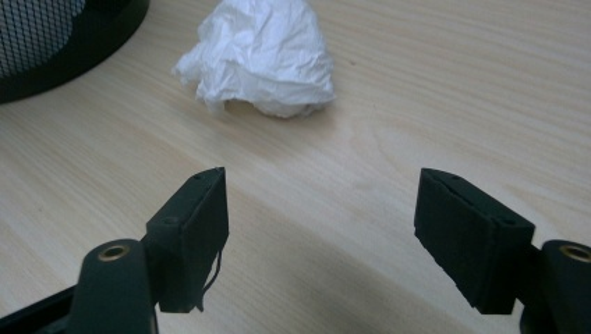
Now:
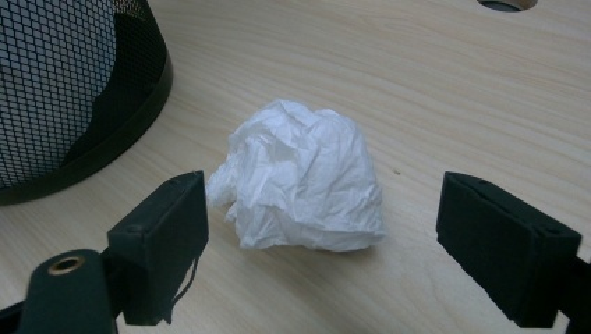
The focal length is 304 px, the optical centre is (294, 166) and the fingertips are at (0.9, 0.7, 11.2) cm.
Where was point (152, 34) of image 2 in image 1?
out of view
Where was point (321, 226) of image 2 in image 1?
[274, 76]
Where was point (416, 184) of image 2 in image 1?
[368, 71]
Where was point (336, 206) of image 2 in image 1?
[287, 61]
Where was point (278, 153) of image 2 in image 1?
[238, 25]
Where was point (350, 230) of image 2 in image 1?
[300, 81]
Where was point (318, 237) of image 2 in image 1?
[272, 88]
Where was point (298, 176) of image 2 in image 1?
[254, 35]
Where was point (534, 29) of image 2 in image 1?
out of view
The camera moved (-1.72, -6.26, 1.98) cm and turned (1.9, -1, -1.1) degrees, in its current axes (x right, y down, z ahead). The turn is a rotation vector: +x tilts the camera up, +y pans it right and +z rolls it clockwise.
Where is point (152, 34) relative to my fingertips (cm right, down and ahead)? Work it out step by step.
In image 1: out of view, so can't triangulate
Depth by eye ≈ 21.2 cm
Right of the camera ≈ -10.0 cm
Down from the camera ≈ -9.4 cm
Offset = (right, down, depth) − fingertips = (-10.0, -9.4, 21.2) − (0.9, 0.7, 11.2) = (-10.9, -10.1, 10.0) cm
Would closing now pinch that exact spot? no
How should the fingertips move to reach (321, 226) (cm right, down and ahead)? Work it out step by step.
In image 1: (274, 76)
Lens distortion: small
Without the rotation = (274, 76) rotated by (-1.9, 1, 1.1) degrees = (281, 87)
Disparity in y = 87 − 226 = -139 px
Pixels from centre = 87 − 166 = -79 px
Depth = (focal length × move down − pixels from centre × move ahead) ÷ disparity = (304 × (-6.26) − (-79) × 1.98) ÷ (-139) = (-1903.04 − (-156.42)) ÷ (-139) = -1746.62 ÷ (-139) = 12.6 cm
Right of the camera = (x − centre x) × depth ÷ focal length = (321 − 294) × 12.6 ÷ 304 = 1.1 cm
Down from the camera = (y − centre y) × depth ÷ focal length = (226 − 166) × 12.6 ÷ 304 = 2.5 cm
Offset = (right, down, depth) − fingertips = (1.1, 2.5, 12.6) − (0.9, 0.7, 11.2) = (0.2, 1.8, 1.4) cm
Would closing now pinch that exact spot? no
